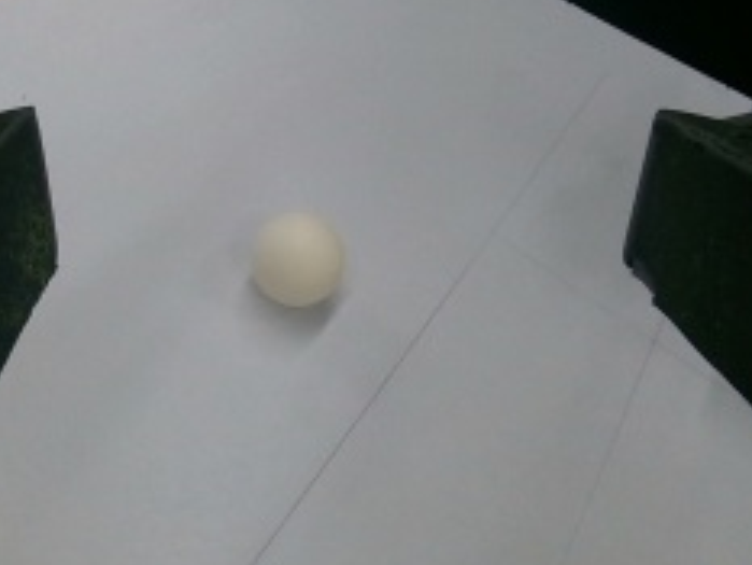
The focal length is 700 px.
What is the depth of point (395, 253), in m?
0.340
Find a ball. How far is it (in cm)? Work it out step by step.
Position in the image: (298, 259)
Endpoints: (296, 211), (296, 311)
Size in the image = 311 - 211 = 100 px
True size ≈ 4.2 cm
Distance from the camera = focal length × true size / size in the image = 700 × 4.2 / 100 = 29.4 cm
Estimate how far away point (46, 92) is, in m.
0.360
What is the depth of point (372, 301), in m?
0.321
